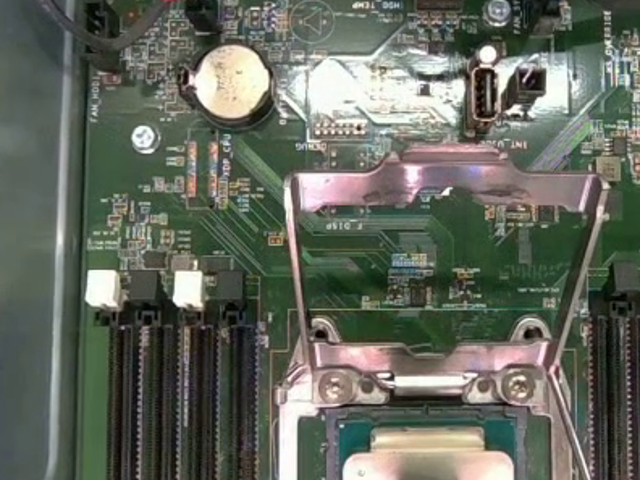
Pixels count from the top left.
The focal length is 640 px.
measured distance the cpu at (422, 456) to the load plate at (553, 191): 77 millimeters
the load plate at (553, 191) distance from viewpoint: 119 millimeters
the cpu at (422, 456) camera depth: 158 millimeters
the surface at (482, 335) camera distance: 167 millimeters
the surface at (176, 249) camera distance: 176 millimeters
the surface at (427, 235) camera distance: 171 millimeters
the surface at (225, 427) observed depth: 169 millimeters
